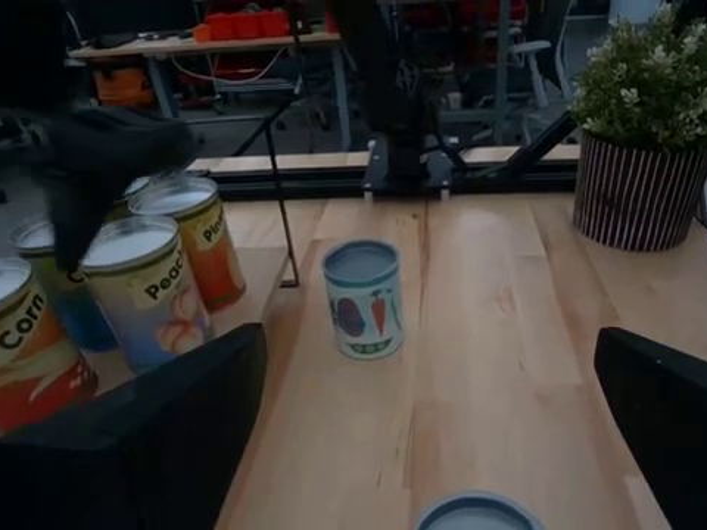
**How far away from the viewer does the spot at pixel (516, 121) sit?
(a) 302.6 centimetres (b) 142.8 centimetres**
(a)

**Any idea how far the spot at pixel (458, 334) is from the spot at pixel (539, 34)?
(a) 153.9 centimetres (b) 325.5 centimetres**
(b)

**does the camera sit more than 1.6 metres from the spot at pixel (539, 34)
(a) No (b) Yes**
(b)

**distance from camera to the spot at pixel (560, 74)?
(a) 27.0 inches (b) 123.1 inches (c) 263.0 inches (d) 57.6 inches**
(b)

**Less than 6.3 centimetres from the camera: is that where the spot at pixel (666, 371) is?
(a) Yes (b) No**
(b)

